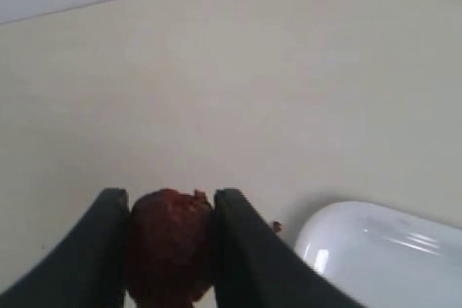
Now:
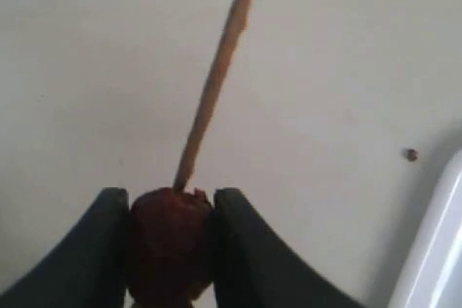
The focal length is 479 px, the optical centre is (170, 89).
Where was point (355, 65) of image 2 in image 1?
[234, 146]
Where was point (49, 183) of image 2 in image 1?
out of view
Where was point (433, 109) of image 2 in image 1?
[291, 184]
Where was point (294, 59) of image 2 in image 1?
[188, 141]
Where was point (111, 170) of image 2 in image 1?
[34, 252]
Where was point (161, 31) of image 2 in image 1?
[80, 115]
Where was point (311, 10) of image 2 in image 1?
[200, 97]
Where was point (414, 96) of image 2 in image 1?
[277, 173]
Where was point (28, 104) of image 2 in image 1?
out of view
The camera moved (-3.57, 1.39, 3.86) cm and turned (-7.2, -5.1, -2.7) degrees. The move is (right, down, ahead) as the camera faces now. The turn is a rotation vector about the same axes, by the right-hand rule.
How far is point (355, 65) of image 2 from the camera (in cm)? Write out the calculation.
Same point in image 1: (234, 146)
Lens distortion: small
With the camera's turn undone = (234, 146) rotated by (7.2, 5.1, 2.7) degrees = (276, 90)
Parallax in x = 276 - 355 = -79 px
Pixels from centre = 276 - 170 = 106 px
Depth = (focal length * move right - pixels from centre * move ahead) / parallax = (479 * (-3.57) - 106 * 3.86) / (-79) = (-1710.03 - 409.16) / (-79) = -2119.19 / (-79) = 26.8 cm
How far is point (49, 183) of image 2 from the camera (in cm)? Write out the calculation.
Same point in image 1: out of view, so can't triangulate
Depth by eye ≈ 47.5 cm
